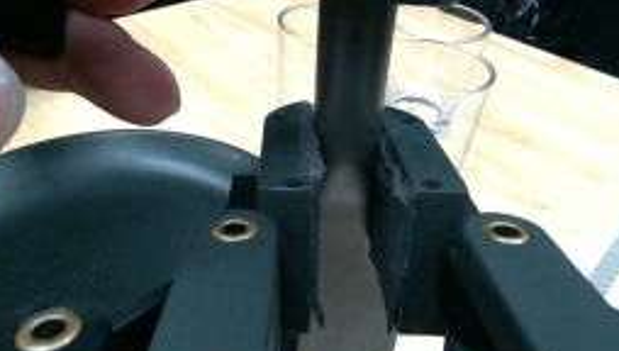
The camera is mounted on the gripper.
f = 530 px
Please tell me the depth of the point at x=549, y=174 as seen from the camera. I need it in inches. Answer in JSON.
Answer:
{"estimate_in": 14.4}
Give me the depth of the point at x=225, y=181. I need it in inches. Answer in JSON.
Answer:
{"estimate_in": 11.6}
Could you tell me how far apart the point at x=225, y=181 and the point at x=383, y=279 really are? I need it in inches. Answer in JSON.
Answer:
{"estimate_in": 7.8}
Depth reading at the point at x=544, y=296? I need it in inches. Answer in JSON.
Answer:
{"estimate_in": 2.9}
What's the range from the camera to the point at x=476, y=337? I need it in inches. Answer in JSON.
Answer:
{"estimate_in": 3.4}
